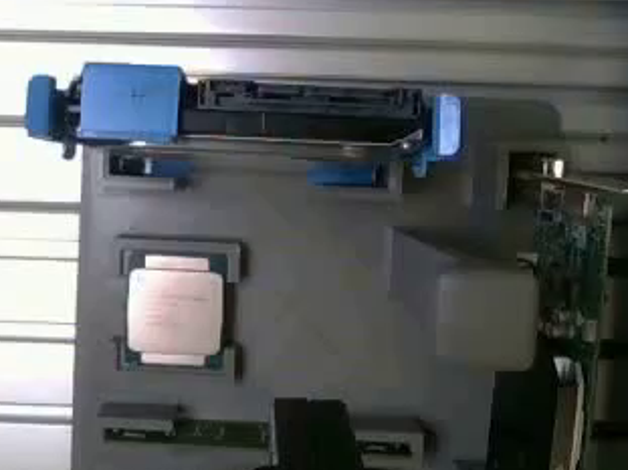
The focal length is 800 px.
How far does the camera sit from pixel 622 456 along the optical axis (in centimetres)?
38.5

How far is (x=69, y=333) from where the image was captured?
37.2 centimetres

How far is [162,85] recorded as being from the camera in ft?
0.677

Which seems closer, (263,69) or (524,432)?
(524,432)

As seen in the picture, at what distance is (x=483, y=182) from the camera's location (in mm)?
354

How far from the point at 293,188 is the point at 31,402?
162mm

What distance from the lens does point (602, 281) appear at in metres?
0.298

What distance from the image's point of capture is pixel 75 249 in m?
0.367

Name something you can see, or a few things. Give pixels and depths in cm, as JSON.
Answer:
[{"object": "hard drive", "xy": [245, 107], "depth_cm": 21.4}, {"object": "cpu", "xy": [174, 309], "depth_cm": 35.2}, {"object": "grey holder", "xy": [305, 253], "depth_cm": 36.7}]

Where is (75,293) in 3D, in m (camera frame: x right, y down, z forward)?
(-0.113, 0.028, 0.369)

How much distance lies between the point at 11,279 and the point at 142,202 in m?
0.075

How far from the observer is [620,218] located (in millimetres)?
380

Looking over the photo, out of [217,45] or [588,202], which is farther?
[217,45]

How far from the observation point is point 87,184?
1.177ft

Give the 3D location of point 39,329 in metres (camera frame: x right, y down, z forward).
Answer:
(-0.131, 0.045, 0.371)

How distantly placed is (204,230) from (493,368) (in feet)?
0.546

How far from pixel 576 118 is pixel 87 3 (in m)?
0.234

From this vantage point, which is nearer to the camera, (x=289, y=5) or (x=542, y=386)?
(x=542, y=386)
